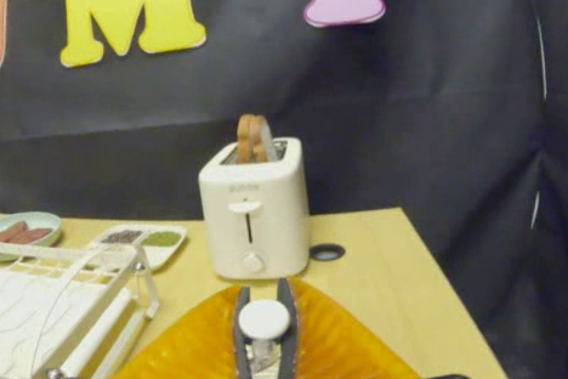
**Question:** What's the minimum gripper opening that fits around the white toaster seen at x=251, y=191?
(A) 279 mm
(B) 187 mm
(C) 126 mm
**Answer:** C

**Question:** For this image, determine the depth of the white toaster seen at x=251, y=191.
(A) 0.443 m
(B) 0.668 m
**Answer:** A

